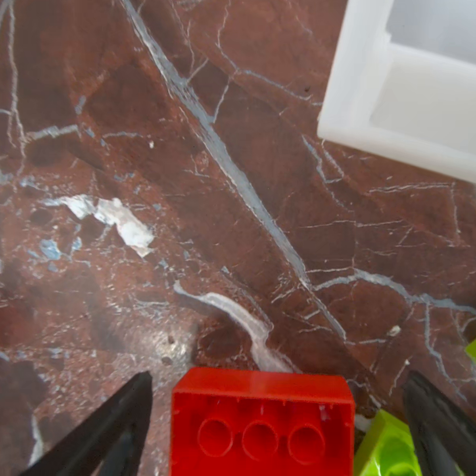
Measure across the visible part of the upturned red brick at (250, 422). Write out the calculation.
Physical size ≈ 6.4 cm
Edges: (171, 421), (353, 425)
Apparent size = √((353 - 171)² + (425 - 421)²) = 182 px
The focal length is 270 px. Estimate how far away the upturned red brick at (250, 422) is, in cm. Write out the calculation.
Depth = focal length × physical size / apparent size = 270 × 6.4 / 182 = 9.5 cm
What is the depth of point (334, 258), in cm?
11.6
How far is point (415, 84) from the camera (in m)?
0.07
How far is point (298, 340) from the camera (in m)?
0.12
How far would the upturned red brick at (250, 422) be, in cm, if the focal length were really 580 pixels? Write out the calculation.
Depth = focal length × physical size / apparent size = 580 × 6.4 / 182 = 20.4 cm
